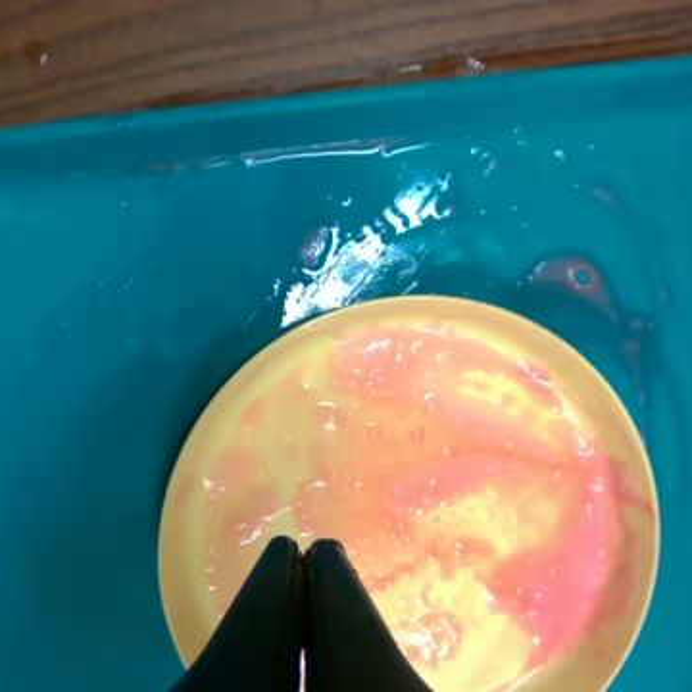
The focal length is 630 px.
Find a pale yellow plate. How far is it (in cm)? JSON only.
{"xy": [420, 435], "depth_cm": 24.2}
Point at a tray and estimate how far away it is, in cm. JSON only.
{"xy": [29, 279], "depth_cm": 23.2}
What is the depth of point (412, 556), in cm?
24.5
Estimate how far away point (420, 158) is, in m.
0.24
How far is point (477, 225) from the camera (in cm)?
24.4
